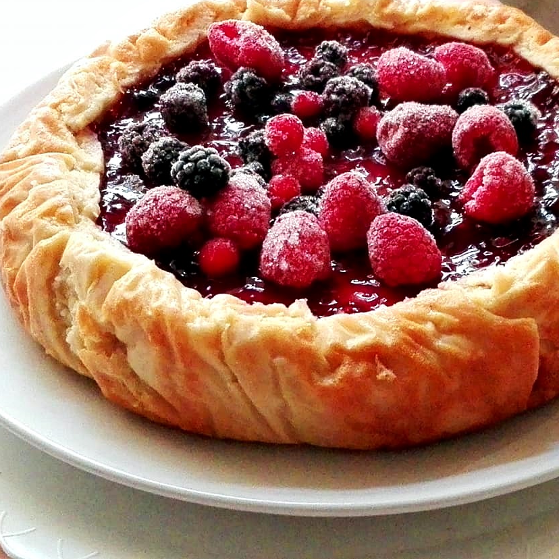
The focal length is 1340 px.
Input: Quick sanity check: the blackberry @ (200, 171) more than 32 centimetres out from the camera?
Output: Yep.
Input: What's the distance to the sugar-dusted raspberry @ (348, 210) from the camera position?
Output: Its depth is about 42.4 centimetres.
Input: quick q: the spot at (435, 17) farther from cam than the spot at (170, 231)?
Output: Yep.
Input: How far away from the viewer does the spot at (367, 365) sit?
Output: Somewhere near 38.8 centimetres.
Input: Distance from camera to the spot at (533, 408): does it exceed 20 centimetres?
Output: Yep.
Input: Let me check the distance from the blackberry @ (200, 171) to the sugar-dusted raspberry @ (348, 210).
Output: It's about 5.0 centimetres.
